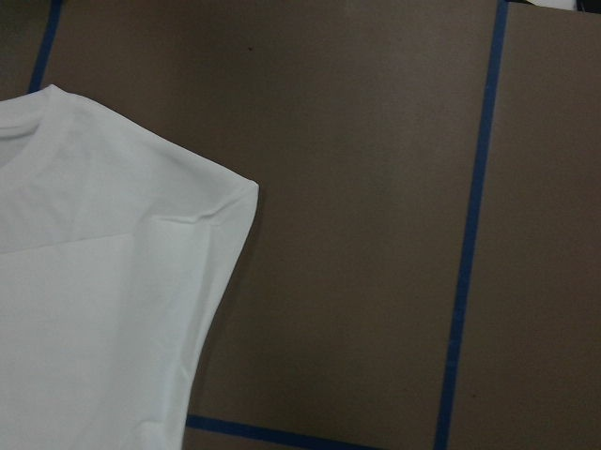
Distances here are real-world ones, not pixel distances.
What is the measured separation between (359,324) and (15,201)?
12.29 inches

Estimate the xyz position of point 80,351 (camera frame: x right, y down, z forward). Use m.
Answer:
(-0.181, 0.104, 0.354)

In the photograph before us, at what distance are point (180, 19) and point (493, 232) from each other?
334 mm

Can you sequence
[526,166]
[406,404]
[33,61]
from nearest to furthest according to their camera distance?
[406,404] < [526,166] < [33,61]

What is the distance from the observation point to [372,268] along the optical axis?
360mm

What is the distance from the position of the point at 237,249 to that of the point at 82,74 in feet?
0.70

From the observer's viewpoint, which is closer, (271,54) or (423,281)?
(423,281)

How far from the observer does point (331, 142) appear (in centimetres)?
37.6

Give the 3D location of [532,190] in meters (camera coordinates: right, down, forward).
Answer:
(0.195, -0.028, 0.365)

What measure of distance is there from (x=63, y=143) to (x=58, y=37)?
0.10 m

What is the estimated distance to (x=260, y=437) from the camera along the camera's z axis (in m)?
0.34

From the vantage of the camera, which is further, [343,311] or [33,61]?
[33,61]

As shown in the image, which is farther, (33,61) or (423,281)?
(33,61)

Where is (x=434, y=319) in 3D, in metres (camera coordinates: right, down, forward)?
(0.108, 0.078, 0.352)

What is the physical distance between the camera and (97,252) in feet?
1.20

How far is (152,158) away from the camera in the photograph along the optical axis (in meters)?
0.38

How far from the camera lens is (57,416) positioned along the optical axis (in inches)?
13.61

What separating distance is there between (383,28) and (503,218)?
198 millimetres

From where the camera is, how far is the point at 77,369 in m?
0.35

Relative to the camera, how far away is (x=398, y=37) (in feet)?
1.27

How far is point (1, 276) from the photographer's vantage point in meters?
0.37

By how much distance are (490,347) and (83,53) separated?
0.43 m

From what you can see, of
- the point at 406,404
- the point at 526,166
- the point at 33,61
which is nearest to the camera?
the point at 406,404
